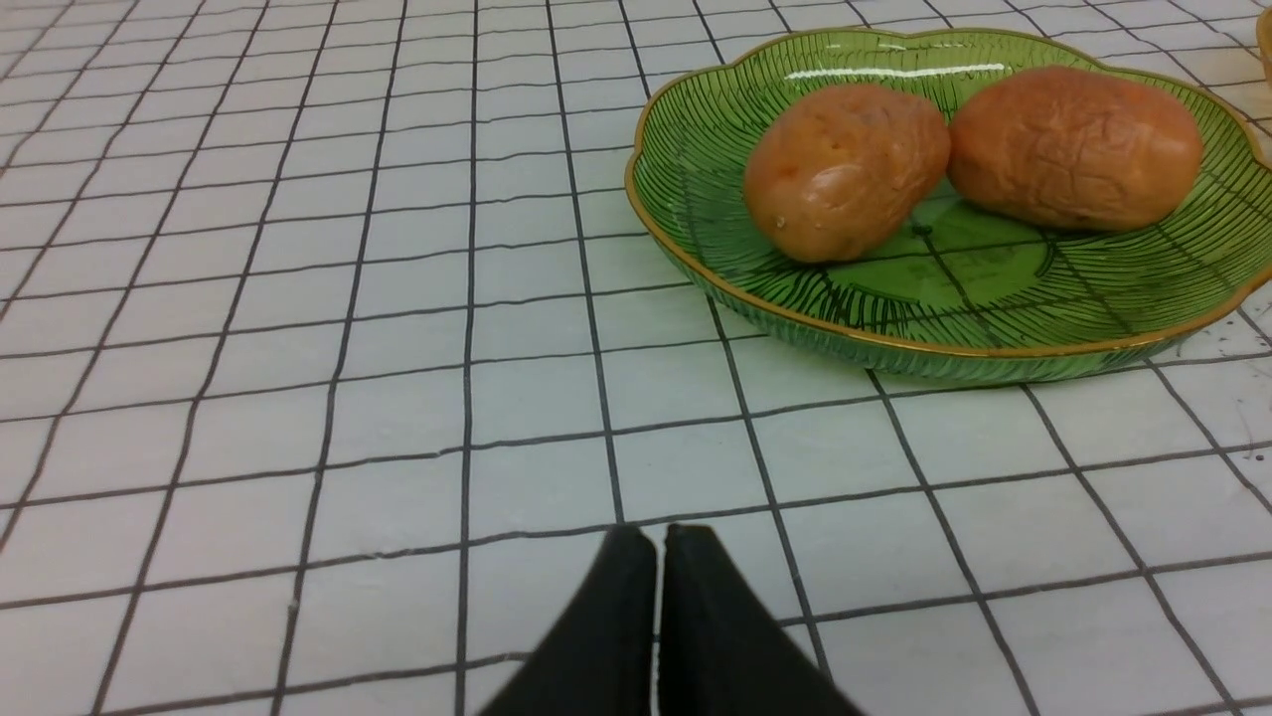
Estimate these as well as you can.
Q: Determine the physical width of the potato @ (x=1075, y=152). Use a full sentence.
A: The true width of the potato @ (x=1075, y=152) is 62 millimeters.
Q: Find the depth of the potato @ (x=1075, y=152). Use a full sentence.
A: The z-distance from the camera to the potato @ (x=1075, y=152) is 340 millimeters.
